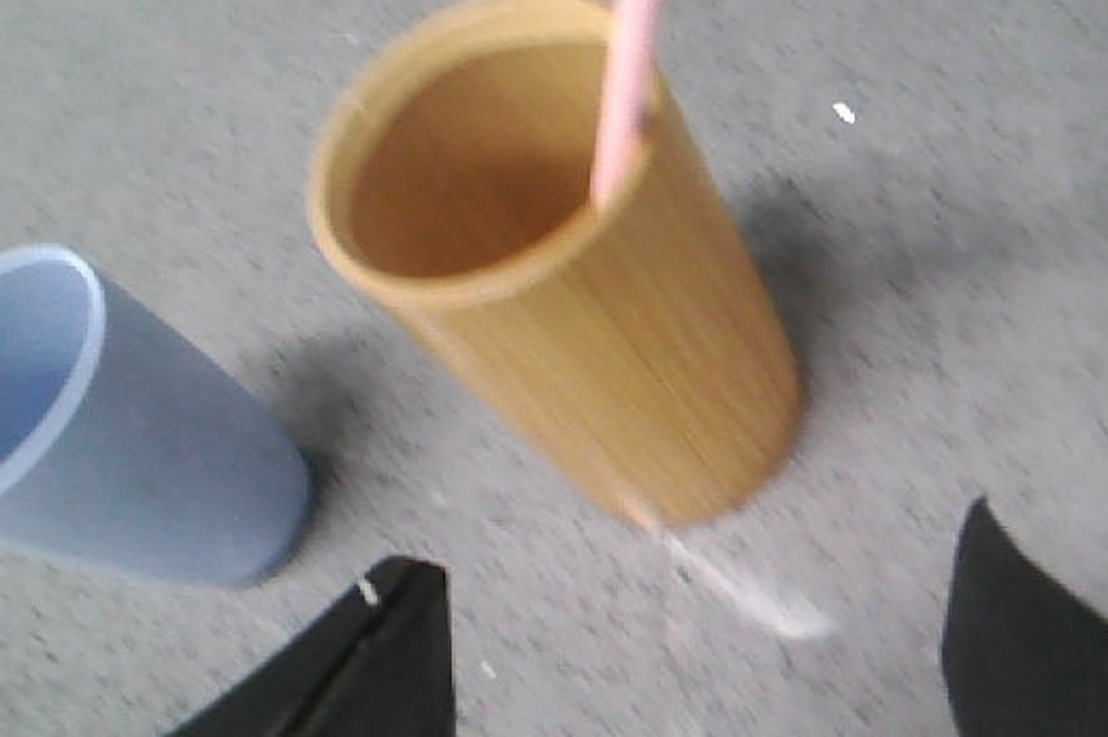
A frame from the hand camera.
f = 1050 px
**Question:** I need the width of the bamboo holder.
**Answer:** 2.8 in

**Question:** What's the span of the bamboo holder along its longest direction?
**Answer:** 5.9 in

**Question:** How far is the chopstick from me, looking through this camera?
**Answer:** 7.2 in

